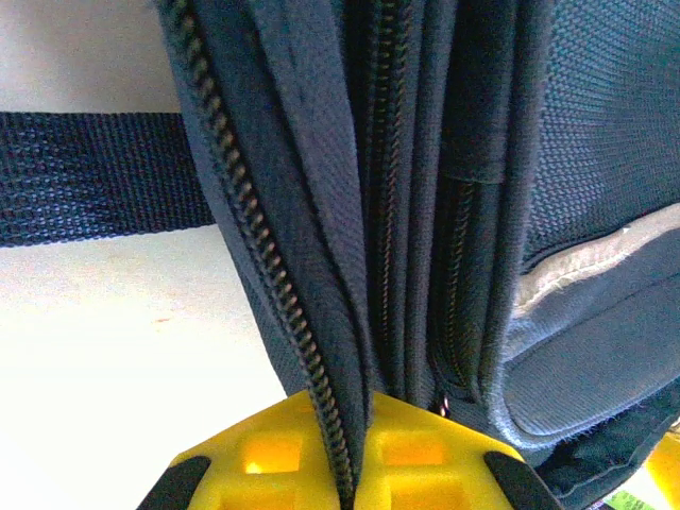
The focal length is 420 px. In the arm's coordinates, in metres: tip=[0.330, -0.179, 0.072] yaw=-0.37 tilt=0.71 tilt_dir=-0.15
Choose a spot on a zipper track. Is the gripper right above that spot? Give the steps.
Zipper track: pixel (177, 16)
Going straight down, the gripper lands at: (240, 323)
Gap right in the image ≈ -0.030 m
Gap up in the image ≈ 0.074 m
Image right, in the arm's axes = (cos(yaw), sin(yaw)) = (cos(-0.37), sin(-0.37)) = (0.932, -0.362)
Image up, in the arm's axes = (-sin(yaw), cos(yaw)) = (0.362, 0.932)
Move = gap right · image right + gap up · image up = -0.030 · (0.932, -0.362) + 0.074 · (0.362, 0.932) = (-0.001, 0.080) m
Goal = tip + move = (0.330, -0.179) + (-0.001, 0.080) = (0.329, -0.099) m
Distance to move = √((-0.001)² + 0.080²) = 0.080 m
Lined up (within 0.02 m)? 0.080 ≥ 0.02, so no
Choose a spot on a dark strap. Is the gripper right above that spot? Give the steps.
Dark strap: pixel (83, 175)
Going straight down, the gripper lands at: (240, 323)
Gap right in the image ≈ -0.036 m
Gap up in the image ≈ 0.051 m
Image right, in the arm's axes = (cos(yaw), sin(yaw)) = (cos(-0.37), sin(-0.37)) = (0.932, -0.362)
Image up, in the arm's axes = (-sin(yaw), cos(yaw)) = (0.362, 0.932)
Move = gap right · image right + gap up · image up = -0.036 · (0.932, -0.362) + 0.051 · (0.362, 0.932) = (-0.015, 0.061) m
Goal = tip + move = (0.330, -0.179) + (-0.015, 0.061) = (0.315, -0.118) m
Distance to move = √((-0.015)² + 0.061²) = 0.063 m
Lined up (within 0.02 m)? 0.063 ≥ 0.02, so no
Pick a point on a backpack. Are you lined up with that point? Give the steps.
Backpack: pixel (440, 180)
Going straight down, the gripper lands at: (240, 323)
Gap right in the image ≈ 0.034 m
Gap up in the image ≈ 0.047 m
Image right, in the arm's axes = (cos(yaw), sin(yaw)) = (cos(-0.37), sin(-0.37)) = (0.932, -0.362)
Image up, in the arm's axes = (-sin(yaw), cos(yaw)) = (0.362, 0.932)
Move = gap right · image right + gap up · image up = 0.034 · (0.932, -0.362) + 0.047 · (0.362, 0.932) = (0.049, 0.031) m
Goal = tip + move = (0.330, -0.179) + (0.049, 0.031) = (0.379, -0.148) m
Distance to move = √(0.049² + 0.031²) = 0.058 m
Lined up (within 0.02 m)? 0.058 ≥ 0.02, so no
